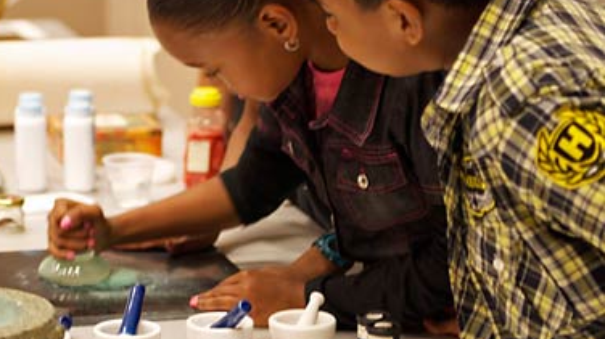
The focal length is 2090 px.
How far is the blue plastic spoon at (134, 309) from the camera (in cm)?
217.9
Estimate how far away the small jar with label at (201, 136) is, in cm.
293.7
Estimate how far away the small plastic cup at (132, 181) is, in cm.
287.7
